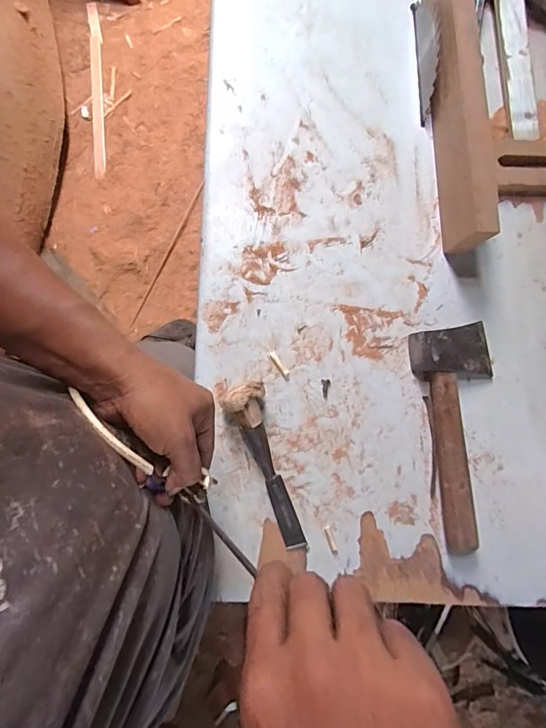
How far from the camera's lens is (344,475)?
57.8 centimetres

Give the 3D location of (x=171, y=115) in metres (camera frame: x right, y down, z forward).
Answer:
(-0.365, -0.896, 1.321)

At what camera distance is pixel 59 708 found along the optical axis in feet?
0.709

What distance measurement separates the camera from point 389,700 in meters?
0.199

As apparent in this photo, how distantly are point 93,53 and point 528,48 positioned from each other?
141.2 centimetres

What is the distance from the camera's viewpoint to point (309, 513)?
0.571 meters

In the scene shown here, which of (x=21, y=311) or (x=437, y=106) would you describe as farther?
(x=437, y=106)

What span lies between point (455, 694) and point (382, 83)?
4.805ft

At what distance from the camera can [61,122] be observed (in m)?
1.137

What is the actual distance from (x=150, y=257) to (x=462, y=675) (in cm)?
145.0

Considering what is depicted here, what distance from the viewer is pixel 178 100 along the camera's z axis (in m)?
1.322

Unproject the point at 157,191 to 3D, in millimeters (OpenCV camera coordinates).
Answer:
(-403, -604, 1312)

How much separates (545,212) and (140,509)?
649 mm

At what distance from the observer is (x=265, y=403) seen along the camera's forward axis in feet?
1.867

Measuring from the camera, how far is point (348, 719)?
19.4 cm

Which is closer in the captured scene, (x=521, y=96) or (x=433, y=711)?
(x=433, y=711)

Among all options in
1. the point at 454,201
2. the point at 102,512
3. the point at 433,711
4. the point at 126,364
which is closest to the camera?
the point at 433,711

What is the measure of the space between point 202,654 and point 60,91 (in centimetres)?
166.7

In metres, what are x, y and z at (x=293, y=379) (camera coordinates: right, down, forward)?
(0.023, 0.012, 0.575)

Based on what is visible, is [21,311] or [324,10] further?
[324,10]

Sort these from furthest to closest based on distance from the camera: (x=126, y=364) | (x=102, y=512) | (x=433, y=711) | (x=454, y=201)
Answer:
(x=454, y=201) → (x=126, y=364) → (x=102, y=512) → (x=433, y=711)

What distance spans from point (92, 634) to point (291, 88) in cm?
67.1

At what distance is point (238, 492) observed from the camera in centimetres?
56.6
